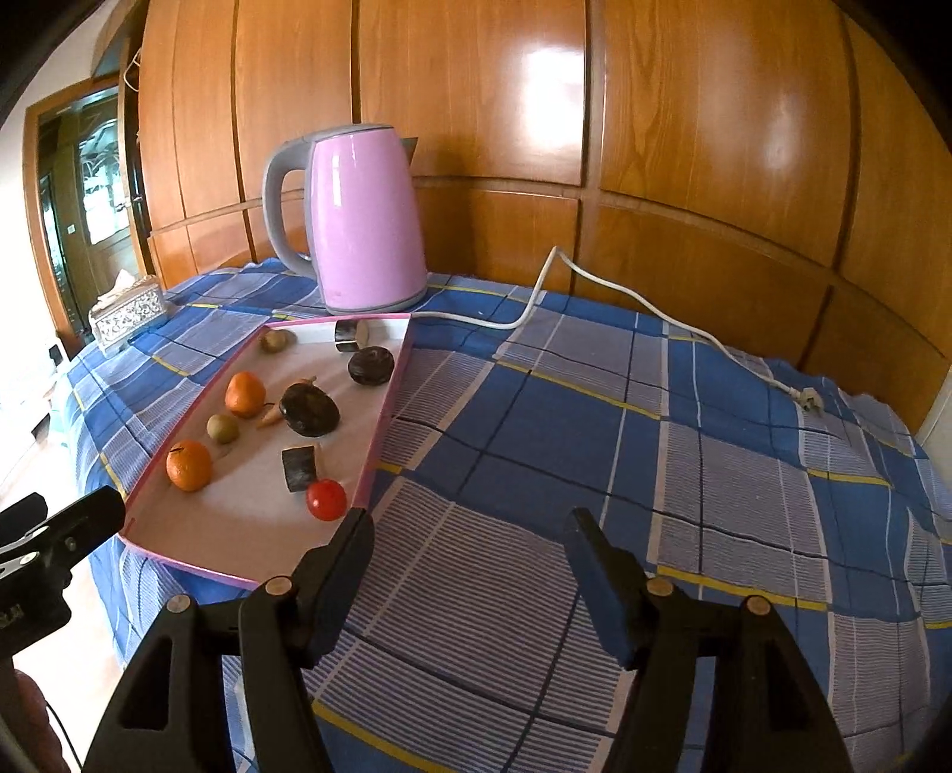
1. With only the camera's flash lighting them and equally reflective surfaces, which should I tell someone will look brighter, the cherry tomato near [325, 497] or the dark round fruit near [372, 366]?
the cherry tomato
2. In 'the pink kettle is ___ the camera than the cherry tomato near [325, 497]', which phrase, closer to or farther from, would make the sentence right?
farther from
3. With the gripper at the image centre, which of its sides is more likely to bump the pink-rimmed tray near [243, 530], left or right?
left
